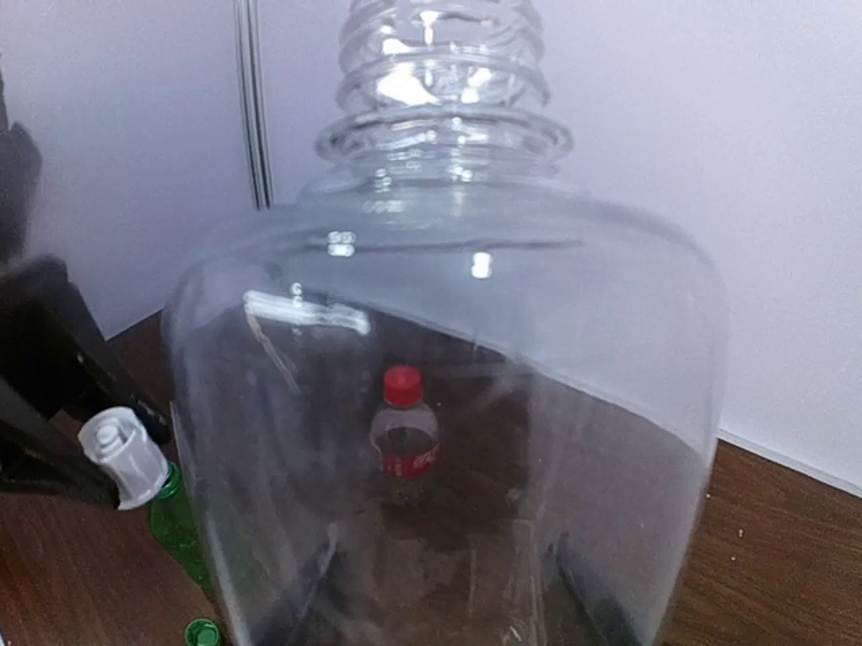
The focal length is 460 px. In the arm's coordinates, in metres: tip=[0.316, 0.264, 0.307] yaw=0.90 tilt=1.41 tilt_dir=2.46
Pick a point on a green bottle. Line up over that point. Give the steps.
Green bottle: at (171, 521)
Where the gripper would land: below the image
Gap right in the image ≈ -0.187 m
Gap up in the image ≈ 0.098 m
Image right, in the arm's axes = (cos(yaw), sin(yaw)) = (cos(0.90), sin(0.90)) = (0.622, 0.783)
Image up, in the arm's axes = (-sin(yaw), cos(yaw)) = (-0.783, 0.622)
Move = gap right * image right + gap up * image up = -0.187 * (0.622, 0.783) + 0.098 * (-0.783, 0.622) = (-0.193, -0.085) m
Goal = tip + move = (0.316, 0.264) + (-0.193, -0.085) = (0.123, 0.179) m
Length of the move = sqrt((-0.193)^2 + (-0.085)^2) = 0.211 m
Lined up before moving (within 0.02 m)? 0.211 >= 0.02, so no
